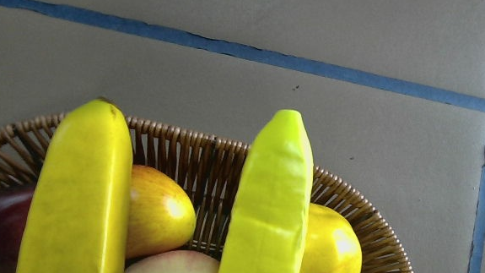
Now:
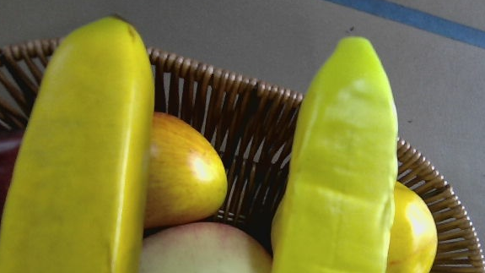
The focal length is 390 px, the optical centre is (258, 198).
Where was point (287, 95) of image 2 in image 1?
[239, 147]
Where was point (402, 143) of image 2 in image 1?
[335, 178]
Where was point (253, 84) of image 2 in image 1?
[211, 139]
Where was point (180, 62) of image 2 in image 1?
[153, 126]
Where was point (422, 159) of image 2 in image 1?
[352, 190]
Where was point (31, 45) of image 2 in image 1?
[38, 120]
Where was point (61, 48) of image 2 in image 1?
[60, 126]
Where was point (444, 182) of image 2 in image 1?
[373, 208]
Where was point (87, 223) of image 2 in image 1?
[81, 253]
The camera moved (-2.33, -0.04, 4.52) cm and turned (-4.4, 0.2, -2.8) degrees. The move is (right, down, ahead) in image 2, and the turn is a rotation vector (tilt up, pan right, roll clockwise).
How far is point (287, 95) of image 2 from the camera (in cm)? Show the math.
Match in image 1: (239, 147)
Lens distortion: small
With the camera's turn undone = (239, 147) rotated by (4.4, -0.2, 2.8) degrees = (241, 115)
Disparity in x = 241 − 287 = -46 px
Pixels from centre = 241 − 258 = -17 px
Depth = (focal length × move right − pixels from centre × move ahead) ÷ disparity = (390 × (-2.33) − (-17) × 4.52) ÷ (-46) = (-908.7 − (-76.84)) ÷ (-46) = -831.86 ÷ (-46) = 18.1 cm
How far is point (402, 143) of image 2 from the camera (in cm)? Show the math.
Match in image 1: (335, 178)
Lens distortion: small
With the camera's turn undone = (335, 178) rotated by (4.4, -0.2, 2.8) degrees = (336, 152)
Disparity in x = 336 − 402 = -66 px
Pixels from centre = 336 − 258 = 78 px
Depth = (focal length × move right − pixels from centre × move ahead) ÷ disparity = (390 × (-2.33) − 78 × 4.52) ÷ (-66) = (-908.7 − 352.56) ÷ (-66) = -1261.26 ÷ (-66) = 19.1 cm
